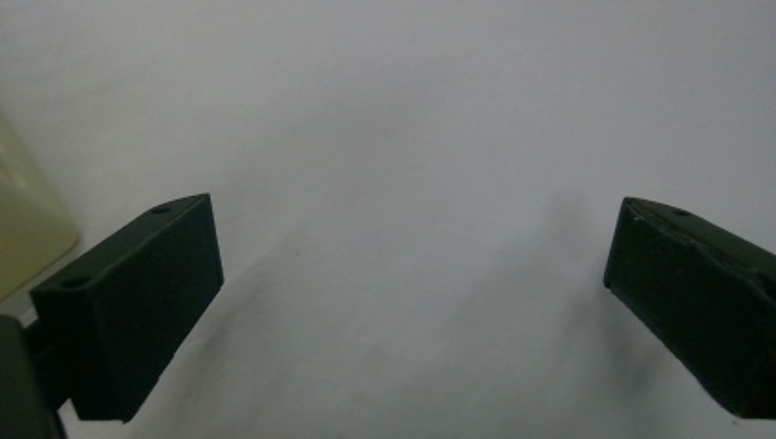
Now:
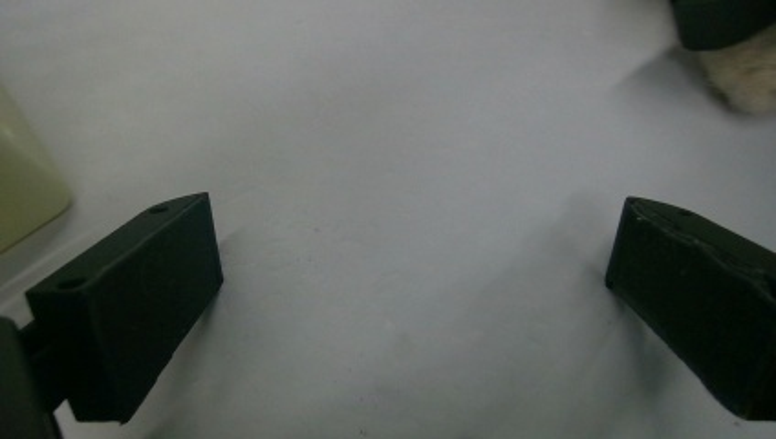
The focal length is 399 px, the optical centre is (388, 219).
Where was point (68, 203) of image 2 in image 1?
[76, 239]
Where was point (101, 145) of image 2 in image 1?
[105, 186]
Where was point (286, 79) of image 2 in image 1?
[268, 116]
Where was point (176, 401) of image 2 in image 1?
[173, 413]
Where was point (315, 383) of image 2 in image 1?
[296, 392]
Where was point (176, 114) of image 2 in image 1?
[170, 154]
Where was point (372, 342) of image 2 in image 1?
[346, 354]
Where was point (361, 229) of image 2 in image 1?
[336, 251]
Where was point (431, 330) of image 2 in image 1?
[399, 340]
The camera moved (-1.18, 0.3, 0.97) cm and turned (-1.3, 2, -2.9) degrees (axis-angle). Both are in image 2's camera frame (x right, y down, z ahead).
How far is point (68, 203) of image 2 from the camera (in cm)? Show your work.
Same point in image 1: (76, 239)
Lens distortion: small
Without the rotation = (76, 239) rotated by (1.3, -2, 2.9) degrees = (53, 214)
Shift in x = 53 - 68 = -15 px
Pixels from centre = 53 - 388 = -335 px
Depth = (focal length * move right - pixels from centre * move ahead) / shift = (399 * (-1.18) - (-335) * 0.97) / (-15) = (-470.82 - (-324.95)) / (-15) = -145.87 / (-15) = 9.7 cm
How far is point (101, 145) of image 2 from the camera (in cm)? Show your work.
Same point in image 1: (105, 186)
Lens distortion: small
Without the rotation = (105, 186) rotated by (1.3, -2, 2.9) degrees = (85, 161)
Shift in x = 85 - 101 = -16 px
Pixels from centre = 85 - 388 = -303 px
Depth = (focal length * move right - pixels from centre * move ahead) / shift = (399 * (-1.18) - (-303) * 0.97) / (-16) = (-470.82 - (-293.91)) / (-16) = -176.91 / (-16) = 11.1 cm
